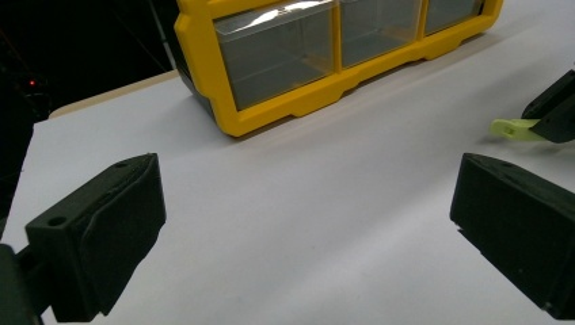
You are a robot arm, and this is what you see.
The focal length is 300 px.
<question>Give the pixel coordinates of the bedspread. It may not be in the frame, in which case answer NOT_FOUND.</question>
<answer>NOT_FOUND</answer>
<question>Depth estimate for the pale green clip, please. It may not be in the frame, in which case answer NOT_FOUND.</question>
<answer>The pale green clip sits about 21.4 centimetres away.</answer>
